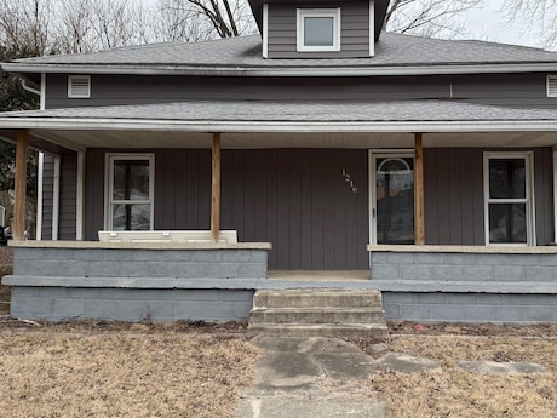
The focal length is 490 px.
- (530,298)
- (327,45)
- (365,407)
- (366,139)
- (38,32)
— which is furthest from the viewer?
(38,32)

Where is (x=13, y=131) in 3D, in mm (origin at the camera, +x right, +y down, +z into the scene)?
(-3770, -1115, 7281)

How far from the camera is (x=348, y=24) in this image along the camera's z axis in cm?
950

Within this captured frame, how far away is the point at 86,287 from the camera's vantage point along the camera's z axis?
22.9 ft

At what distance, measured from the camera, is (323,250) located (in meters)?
8.56

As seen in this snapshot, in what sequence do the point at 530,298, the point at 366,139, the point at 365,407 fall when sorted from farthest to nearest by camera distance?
1. the point at 366,139
2. the point at 530,298
3. the point at 365,407

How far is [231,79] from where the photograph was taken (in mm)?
9096

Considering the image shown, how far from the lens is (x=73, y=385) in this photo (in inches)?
176

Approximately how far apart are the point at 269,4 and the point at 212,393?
25.5 ft

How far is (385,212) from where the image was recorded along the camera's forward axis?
28.0 feet

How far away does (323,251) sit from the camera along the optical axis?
28.1ft

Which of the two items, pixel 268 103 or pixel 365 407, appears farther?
pixel 268 103

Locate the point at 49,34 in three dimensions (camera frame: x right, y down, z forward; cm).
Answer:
(-899, -688, 1983)

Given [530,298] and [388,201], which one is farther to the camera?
[388,201]

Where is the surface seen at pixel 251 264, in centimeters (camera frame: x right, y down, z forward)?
(-37, 76, 680)

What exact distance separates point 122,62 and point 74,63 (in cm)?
81

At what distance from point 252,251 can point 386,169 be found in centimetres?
315

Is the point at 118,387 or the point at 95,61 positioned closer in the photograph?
the point at 118,387

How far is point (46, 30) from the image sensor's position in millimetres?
19476

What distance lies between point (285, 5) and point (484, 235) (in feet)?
19.1

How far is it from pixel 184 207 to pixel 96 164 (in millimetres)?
1739

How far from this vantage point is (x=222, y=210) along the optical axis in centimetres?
879

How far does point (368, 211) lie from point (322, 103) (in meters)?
2.14
